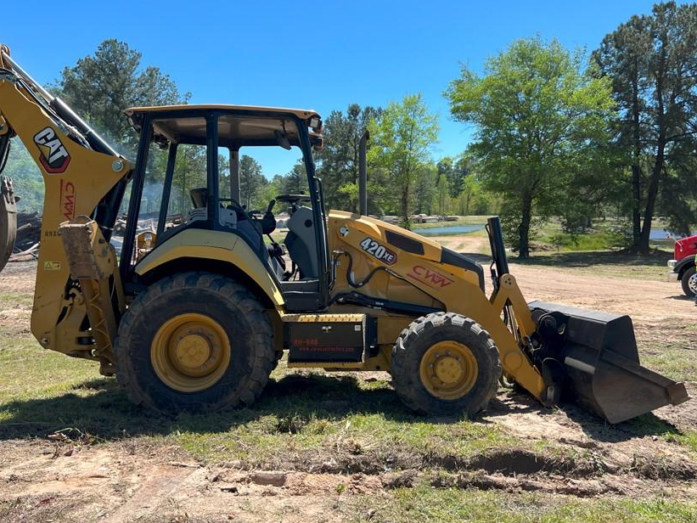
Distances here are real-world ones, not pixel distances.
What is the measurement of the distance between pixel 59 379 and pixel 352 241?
13.3 feet

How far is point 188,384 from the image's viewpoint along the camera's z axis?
208 inches

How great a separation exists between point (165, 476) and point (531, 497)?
253 cm

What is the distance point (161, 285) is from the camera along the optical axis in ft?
17.0

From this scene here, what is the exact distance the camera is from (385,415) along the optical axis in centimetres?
530

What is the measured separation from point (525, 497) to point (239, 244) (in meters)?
3.17

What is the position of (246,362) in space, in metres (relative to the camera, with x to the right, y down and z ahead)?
(-0.92, 0.92, 5.19)

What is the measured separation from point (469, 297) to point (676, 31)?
107 ft

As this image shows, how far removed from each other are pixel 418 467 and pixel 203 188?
10.8ft

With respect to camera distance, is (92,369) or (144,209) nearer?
(144,209)

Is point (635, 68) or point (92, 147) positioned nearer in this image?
point (92, 147)

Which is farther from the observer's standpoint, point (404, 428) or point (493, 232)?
point (493, 232)

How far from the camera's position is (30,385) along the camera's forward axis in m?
6.60

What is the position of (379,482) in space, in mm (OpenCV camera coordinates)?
(218, 1540, 4008)

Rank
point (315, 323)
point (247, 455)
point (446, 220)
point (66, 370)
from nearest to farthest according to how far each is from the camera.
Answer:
point (247, 455)
point (315, 323)
point (66, 370)
point (446, 220)

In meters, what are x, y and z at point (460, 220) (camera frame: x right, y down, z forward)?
(14.53, -5.35, 74.20)

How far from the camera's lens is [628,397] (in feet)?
16.7

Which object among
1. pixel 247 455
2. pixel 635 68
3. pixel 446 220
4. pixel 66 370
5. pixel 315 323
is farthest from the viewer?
pixel 446 220

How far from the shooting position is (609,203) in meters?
31.6

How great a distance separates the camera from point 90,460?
440cm

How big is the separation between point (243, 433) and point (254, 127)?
300cm

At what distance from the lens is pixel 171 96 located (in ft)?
137

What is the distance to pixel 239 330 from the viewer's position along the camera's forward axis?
5.16 m
